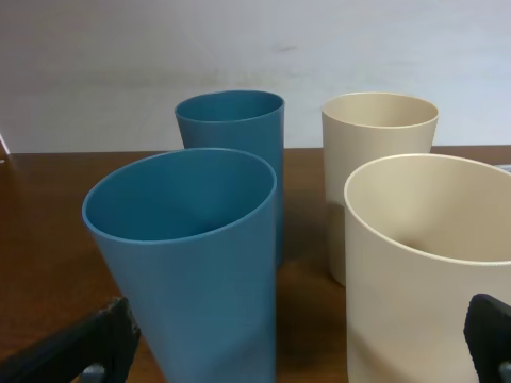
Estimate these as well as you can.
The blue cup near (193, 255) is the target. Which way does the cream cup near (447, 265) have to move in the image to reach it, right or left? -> left
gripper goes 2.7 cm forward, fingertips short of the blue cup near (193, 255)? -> yes
